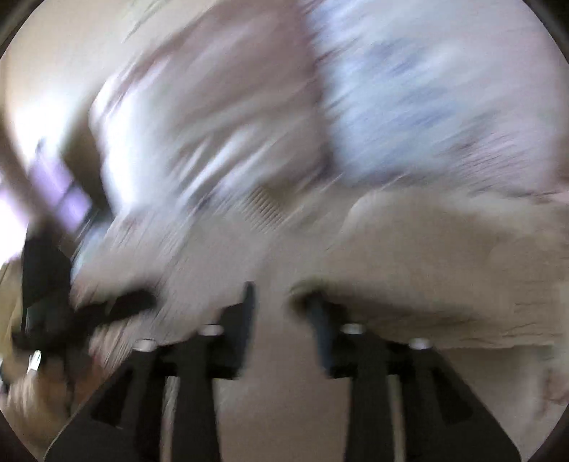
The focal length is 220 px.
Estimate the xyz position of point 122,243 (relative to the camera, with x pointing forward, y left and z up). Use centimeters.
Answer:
(41.2, 37.2, -2.9)

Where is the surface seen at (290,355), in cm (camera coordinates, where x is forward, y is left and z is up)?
(14.8, -0.5, -9.3)

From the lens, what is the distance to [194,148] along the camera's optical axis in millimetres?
299

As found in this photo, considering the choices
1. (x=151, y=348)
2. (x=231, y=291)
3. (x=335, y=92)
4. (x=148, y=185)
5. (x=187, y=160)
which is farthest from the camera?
(x=148, y=185)

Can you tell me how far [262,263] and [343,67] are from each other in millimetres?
248

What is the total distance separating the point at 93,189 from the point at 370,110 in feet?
3.00

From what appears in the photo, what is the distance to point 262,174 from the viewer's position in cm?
30.6

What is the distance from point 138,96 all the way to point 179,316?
33.5cm

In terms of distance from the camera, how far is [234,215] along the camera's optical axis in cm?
31.6

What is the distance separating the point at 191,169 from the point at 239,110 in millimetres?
131

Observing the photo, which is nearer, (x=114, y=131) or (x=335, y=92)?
(x=335, y=92)

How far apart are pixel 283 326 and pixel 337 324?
9.1cm

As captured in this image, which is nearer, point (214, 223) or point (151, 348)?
point (151, 348)

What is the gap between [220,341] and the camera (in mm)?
75

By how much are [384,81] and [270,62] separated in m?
0.14

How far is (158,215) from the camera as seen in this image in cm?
41.8

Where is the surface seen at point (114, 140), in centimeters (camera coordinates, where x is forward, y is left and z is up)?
(34.0, 35.8, 19.1)

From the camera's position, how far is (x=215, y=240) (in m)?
0.30

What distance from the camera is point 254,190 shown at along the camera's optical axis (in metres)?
0.31

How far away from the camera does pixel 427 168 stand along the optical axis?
0.25 metres

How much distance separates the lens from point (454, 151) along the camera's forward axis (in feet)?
0.69

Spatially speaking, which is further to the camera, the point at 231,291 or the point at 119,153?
the point at 119,153

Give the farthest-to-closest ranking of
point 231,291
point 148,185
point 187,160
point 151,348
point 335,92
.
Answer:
point 148,185, point 187,160, point 335,92, point 231,291, point 151,348
